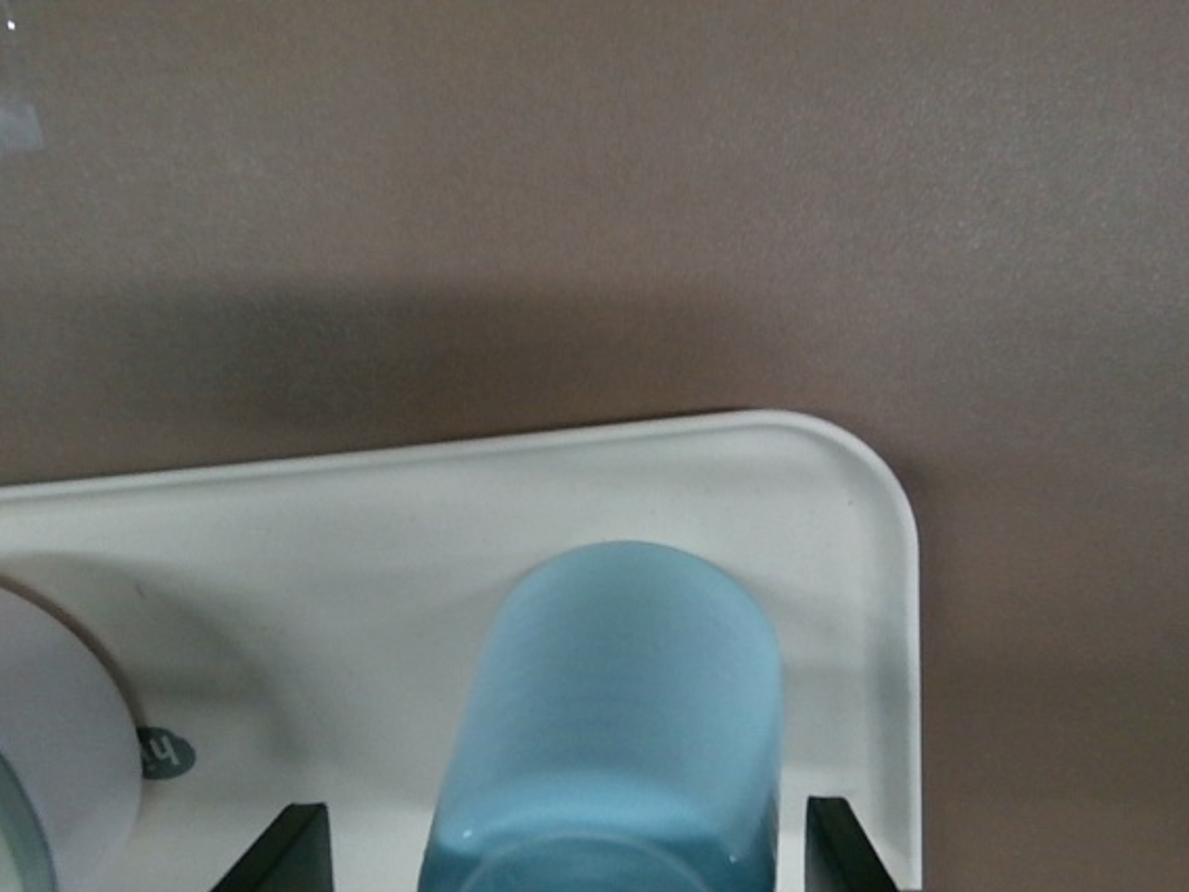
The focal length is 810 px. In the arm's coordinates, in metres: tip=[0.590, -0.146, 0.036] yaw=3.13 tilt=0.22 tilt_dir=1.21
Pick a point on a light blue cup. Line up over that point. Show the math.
Light blue cup: pixel (600, 861)
Going straight down, the gripper lands at: (572, 816)
Gap right in the image: about 0.011 m
Gap up in the image: about 0.025 m, after correcting for the viewing angle (in raw pixels, the point is below the landing spot)
Image right, in the arm's axes = (cos(yaw), sin(yaw)) = (cos(3.13), sin(3.13)) = (-1.000, 0.012)
Image up, in the arm's axes = (-sin(yaw), cos(yaw)) = (-0.012, -1.000)
Move = gap right * image right + gap up * image up = 0.011 * (-1.000, 0.012) + 0.025 * (-0.012, -1.000) = (-0.011, -0.025) m
Goal = tip + move = (0.590, -0.146) + (-0.011, -0.025) = (0.579, -0.171) m
Length of the move = sqrt((-0.011)^2 + (-0.025)^2) = 0.027 m
Lined up before moving (within 0.02 m)? 0.027 >= 0.02, so no
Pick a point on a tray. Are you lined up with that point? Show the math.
Tray: pixel (289, 611)
Going straight down, the gripper lands at: (572, 816)
Gap right in the image: about -0.075 m
Gap up in the image: about 0.026 m
Image right, in the arm's axes = (cos(yaw), sin(yaw)) = (cos(3.13), sin(3.13)) = (-1.000, 0.012)
Image up, in the arm's axes = (-sin(yaw), cos(yaw)) = (-0.012, -1.000)
Move = gap right * image right + gap up * image up = -0.075 * (-1.000, 0.012) + 0.026 * (-0.012, -1.000) = (0.075, -0.027) m
Goal = tip + move = (0.590, -0.146) + (0.075, -0.027) = (0.665, -0.173) m
Length of the move = sqrt(0.075^2 + (-0.027)^2) = 0.080 m
Lined up (within 0.02 m)? 0.080 >= 0.02, so no
